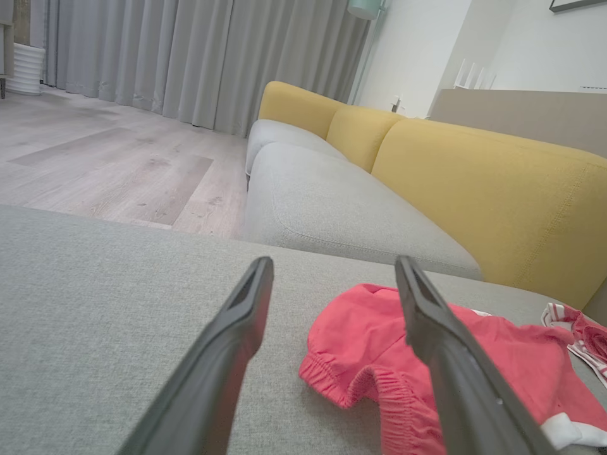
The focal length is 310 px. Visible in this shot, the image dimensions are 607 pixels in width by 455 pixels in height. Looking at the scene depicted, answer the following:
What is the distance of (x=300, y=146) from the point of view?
1.53 metres

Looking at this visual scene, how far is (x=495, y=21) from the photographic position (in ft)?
5.37

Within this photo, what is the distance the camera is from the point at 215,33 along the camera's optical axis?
121.34 inches

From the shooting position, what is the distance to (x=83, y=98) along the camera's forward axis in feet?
9.80

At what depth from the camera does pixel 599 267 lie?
0.69 metres

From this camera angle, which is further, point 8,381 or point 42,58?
point 42,58

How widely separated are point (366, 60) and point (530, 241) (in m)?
2.98

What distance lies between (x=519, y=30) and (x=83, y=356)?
221.3 cm

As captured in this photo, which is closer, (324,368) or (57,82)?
(324,368)

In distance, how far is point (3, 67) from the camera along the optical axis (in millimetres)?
2125

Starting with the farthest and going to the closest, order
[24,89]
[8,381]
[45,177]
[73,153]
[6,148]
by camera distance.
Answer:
[24,89], [73,153], [6,148], [45,177], [8,381]

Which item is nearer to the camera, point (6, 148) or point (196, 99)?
point (6, 148)

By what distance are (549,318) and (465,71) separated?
1.75m

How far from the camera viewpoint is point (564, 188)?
64.6 centimetres

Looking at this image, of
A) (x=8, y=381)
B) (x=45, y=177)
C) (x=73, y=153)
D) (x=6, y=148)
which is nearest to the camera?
(x=8, y=381)

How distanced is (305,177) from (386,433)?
816mm

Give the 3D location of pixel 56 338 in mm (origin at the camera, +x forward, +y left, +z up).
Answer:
(207, 160, -72)

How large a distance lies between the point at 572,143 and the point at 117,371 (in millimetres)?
1281

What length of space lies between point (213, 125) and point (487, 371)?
3629 mm

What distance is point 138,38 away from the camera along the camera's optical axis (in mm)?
3076

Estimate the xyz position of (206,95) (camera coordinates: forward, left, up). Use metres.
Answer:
(3.268, 0.973, 1.332)

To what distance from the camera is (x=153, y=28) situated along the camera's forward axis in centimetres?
303.1

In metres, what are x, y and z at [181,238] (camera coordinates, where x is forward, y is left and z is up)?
(0.388, 0.147, -0.014)
